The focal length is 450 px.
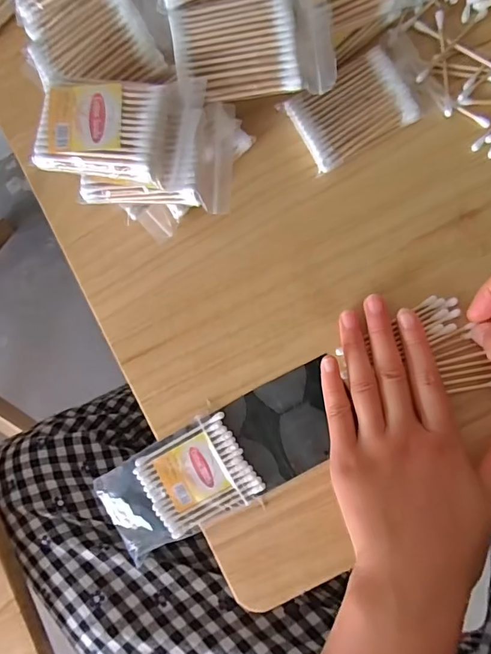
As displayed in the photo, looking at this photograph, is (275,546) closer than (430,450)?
No

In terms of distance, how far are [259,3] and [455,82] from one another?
0.457 ft

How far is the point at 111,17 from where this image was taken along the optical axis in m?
0.270

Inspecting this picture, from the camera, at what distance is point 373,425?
0.267 m

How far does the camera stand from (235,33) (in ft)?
0.844

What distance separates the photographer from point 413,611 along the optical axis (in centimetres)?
21.2

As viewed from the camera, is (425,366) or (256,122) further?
(256,122)

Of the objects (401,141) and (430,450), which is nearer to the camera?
(430,450)

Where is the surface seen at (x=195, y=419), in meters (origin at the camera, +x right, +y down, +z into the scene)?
(-0.034, 0.063, 0.305)

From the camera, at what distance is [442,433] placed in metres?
0.261

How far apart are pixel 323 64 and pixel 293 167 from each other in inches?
2.63

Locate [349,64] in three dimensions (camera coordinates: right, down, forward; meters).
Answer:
(0.069, -0.174, 0.299)

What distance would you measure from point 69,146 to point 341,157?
0.550 feet

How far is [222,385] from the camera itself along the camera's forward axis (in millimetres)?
307

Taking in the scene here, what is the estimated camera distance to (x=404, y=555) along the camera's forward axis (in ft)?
0.742

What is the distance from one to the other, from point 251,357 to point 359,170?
143mm

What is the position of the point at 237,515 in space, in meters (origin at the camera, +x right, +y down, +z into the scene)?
(-0.005, 0.124, 0.297)

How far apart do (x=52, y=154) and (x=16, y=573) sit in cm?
29.3

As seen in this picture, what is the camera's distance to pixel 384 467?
0.254m

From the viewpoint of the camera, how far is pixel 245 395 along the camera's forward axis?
304 millimetres

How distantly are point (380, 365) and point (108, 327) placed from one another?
0.616 ft
